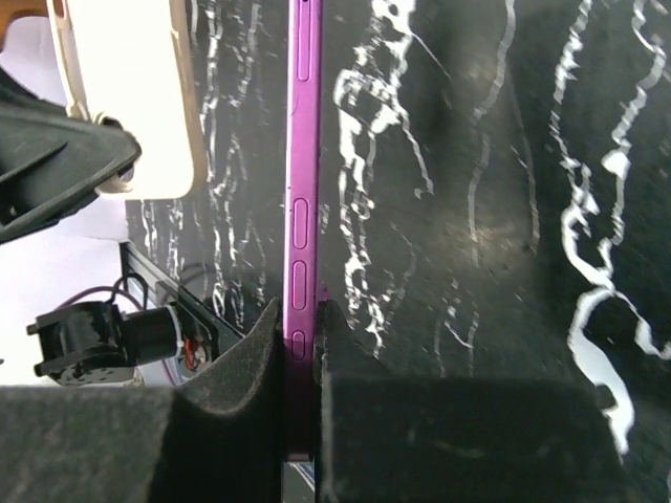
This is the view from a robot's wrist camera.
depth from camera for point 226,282 42.6 cm
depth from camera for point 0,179 21.7 cm
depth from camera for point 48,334 45.3 cm
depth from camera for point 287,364 10.3 cm
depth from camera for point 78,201 23.7 cm
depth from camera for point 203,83 40.7 cm
